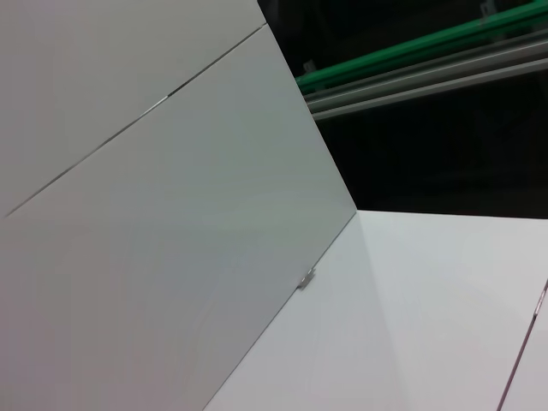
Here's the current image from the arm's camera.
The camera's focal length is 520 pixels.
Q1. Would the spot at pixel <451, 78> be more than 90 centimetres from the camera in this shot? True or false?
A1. true

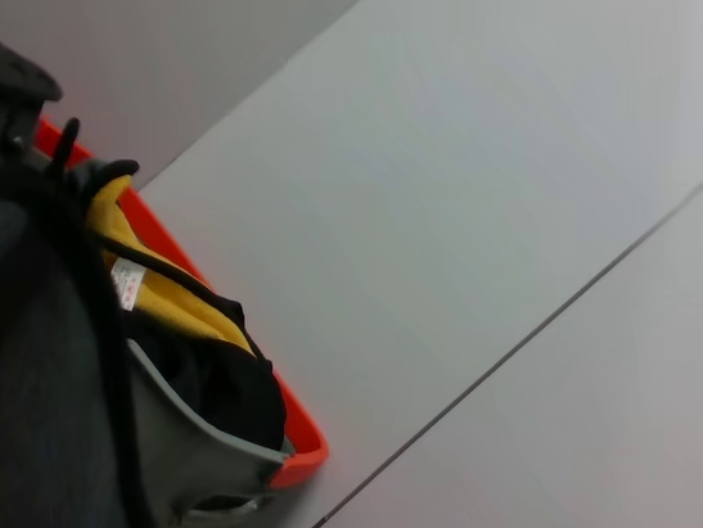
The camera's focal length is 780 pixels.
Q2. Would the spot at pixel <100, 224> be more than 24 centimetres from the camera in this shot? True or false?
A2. true

